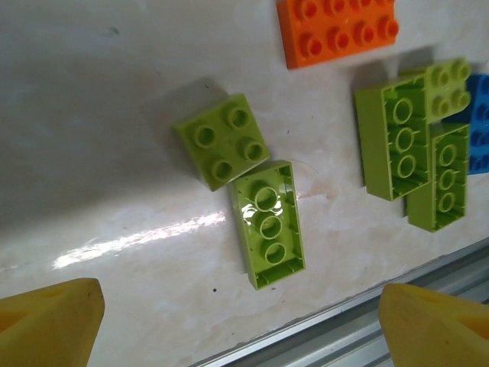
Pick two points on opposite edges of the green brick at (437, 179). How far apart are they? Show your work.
Real size ≈ 6.8 cm
Opposite edges: (435, 231), (440, 123)
Size in pixels = sqrt((440 - 435)^2 + (231 - 123)^2) = 108 px
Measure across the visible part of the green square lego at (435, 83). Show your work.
Real size ≈ 3.0 cm
Opposite edges: (432, 65), (443, 117)
Size in pixels = sqrt((443 - 432)^2 + (117 - 65)^2) = 53 px
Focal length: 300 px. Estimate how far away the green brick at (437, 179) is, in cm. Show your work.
Depth = focal length * real size / size in pixels = 300 * 6.8 / 108 = 18.9 cm
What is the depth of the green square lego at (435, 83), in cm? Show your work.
Depth = focal length * real size / size in pixels = 300 * 3.0 / 53 = 17.0 cm
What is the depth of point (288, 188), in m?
0.156
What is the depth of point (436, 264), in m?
0.242
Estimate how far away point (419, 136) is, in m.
0.171
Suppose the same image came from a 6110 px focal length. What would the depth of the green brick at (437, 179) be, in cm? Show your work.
Depth = focal length * real size / size in pixels = 6110 * 6.8 / 108 = 384.7 cm
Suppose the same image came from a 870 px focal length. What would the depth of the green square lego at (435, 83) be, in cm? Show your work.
Depth = focal length * real size / size in pixels = 870 * 3.0 / 53 = 49.2 cm
